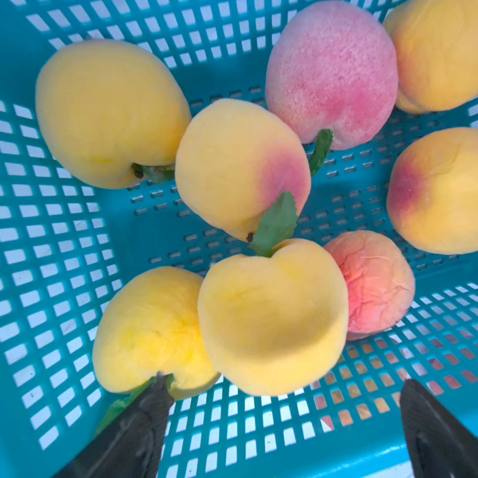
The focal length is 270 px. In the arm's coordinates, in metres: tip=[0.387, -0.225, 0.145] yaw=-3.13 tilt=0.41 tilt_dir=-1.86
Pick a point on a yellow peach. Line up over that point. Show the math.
Yellow peach: pixel (271, 318)
Spot straight below the gripper: (270, 364)
Error right in the picture ~ 0.000 m
Error up in the picture ~ 0.019 m
Picture right, in the arm's axes = (cos(yaw), sin(yaw)) = (cos(-3.13), sin(-3.13)) = (-1.000, -0.012)
Picture up, in the arm's axes = (-sin(yaw), cos(yaw)) = (0.012, -1.000)
Move = error right * picture right + error up * picture up = 0.000 * (-1.000, -0.012) + 0.019 * (0.012, -1.000) = (0.000, -0.019) m
Target = tip + move = (0.387, -0.225) + (0.000, -0.019) = (0.387, -0.244) m
Length of the move = sqrt(0.000**2 + (-0.019)**2) = 0.019 m
Lined up to begin with (within 0.02 m)? 0.019 < 0.02, so yes
